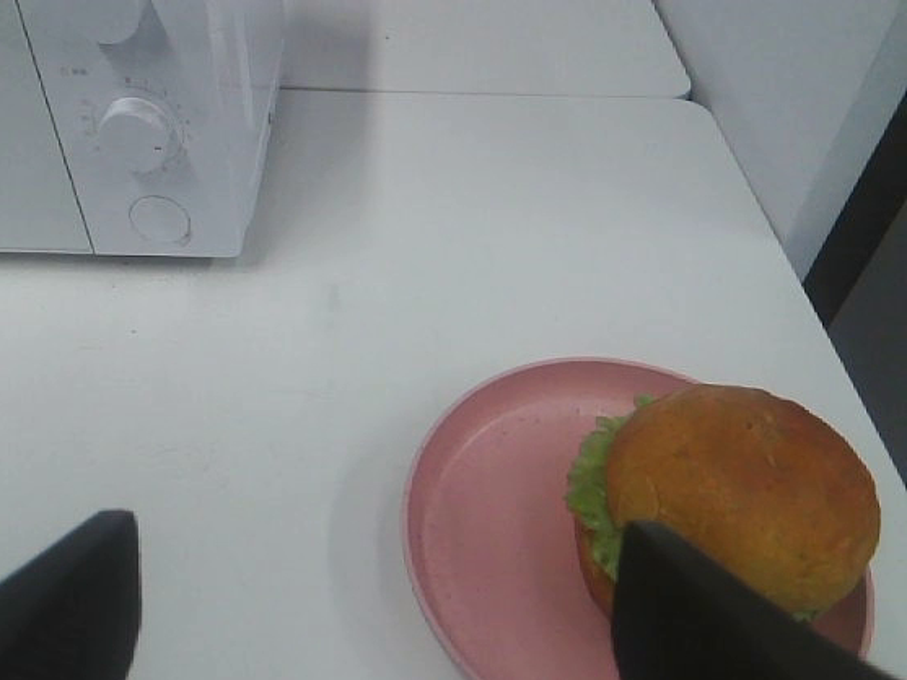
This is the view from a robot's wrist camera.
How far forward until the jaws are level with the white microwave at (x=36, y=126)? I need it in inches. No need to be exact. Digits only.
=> 14
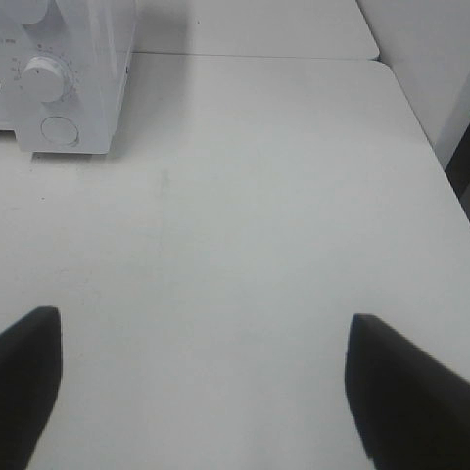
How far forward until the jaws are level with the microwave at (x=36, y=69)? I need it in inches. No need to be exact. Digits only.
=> 14
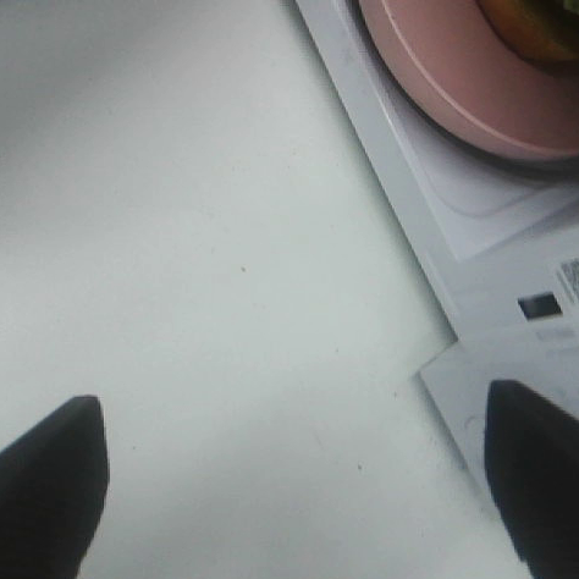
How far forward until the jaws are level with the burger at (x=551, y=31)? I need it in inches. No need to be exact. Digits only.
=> 10
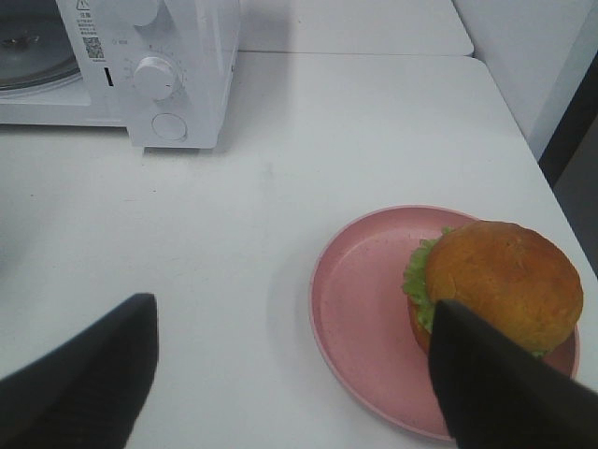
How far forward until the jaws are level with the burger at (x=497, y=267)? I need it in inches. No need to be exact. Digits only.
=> 7
